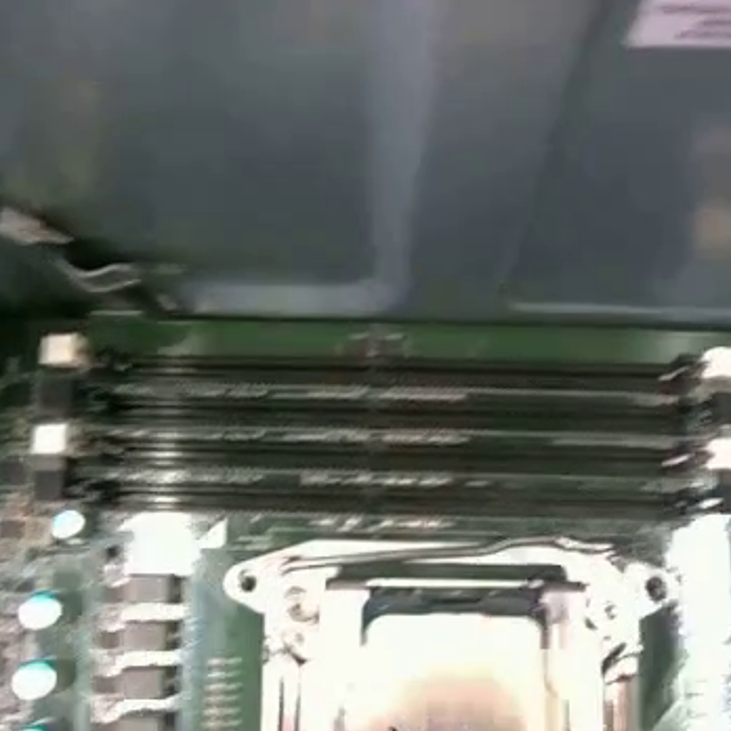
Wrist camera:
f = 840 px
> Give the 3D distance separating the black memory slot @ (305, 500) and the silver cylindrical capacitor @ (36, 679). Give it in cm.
7.1 cm.
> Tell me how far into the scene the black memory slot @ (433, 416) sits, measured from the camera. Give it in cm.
19.9 cm.
